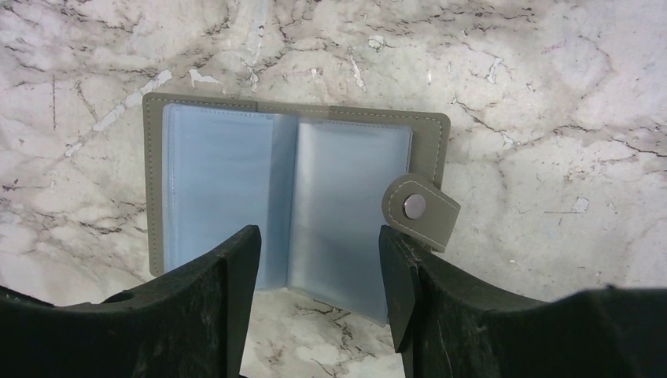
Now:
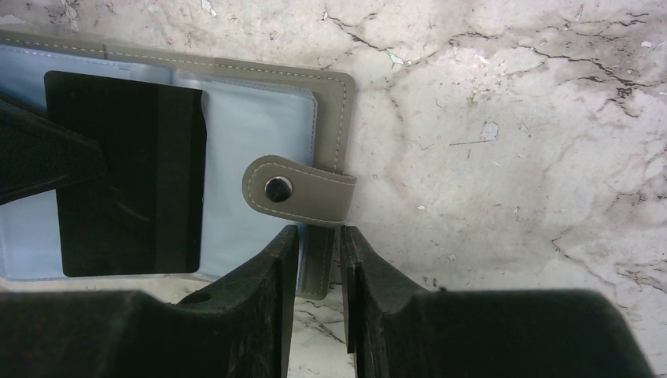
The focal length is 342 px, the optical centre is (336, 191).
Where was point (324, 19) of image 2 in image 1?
[453, 103]
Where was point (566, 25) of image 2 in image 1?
[657, 128]
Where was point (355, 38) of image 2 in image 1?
[475, 120]
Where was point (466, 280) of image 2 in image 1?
hidden
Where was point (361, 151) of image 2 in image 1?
[467, 208]
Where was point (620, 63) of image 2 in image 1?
out of view
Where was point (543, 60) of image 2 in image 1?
[634, 153]
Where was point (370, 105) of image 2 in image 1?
[480, 173]
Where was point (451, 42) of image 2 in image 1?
[555, 131]
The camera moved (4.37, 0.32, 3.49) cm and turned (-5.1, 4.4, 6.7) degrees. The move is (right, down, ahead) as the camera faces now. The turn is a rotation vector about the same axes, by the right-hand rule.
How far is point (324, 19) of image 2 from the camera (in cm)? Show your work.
In image 1: (453, 103)
Lens distortion: small
Without the rotation = (453, 103) rotated by (5.1, -4.4, -6.7) degrees = (415, 60)
Parallax in x = 415 - 324 = 91 px
Pixels from centre = 415 - 336 = 79 px
Depth = (focal length · move right - pixels from centre · move ahead) / parallax = (342 · 4.37 - 79 · 3.49) / 91 = (1494.54 - 275.71) / 91 = 1218.83 / 91 = 13.4 cm
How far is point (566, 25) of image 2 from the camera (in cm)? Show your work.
In image 1: (657, 128)
Lens distortion: small
Without the rotation = (657, 128) rotated by (5.1, -4.4, -6.7) degrees = (607, 67)
Parallax in y = 67 - 25 = 42 px
Pixels from centre = 67 - 191 = -124 px
Depth = (focal length · move down - pixels from centre · move ahead) / parallax = (342 · 0.32 - (-124) · 3.49) / 42 = (109.44 - (-432.76)) / 42 = 542.2 / 42 = 12.9 cm
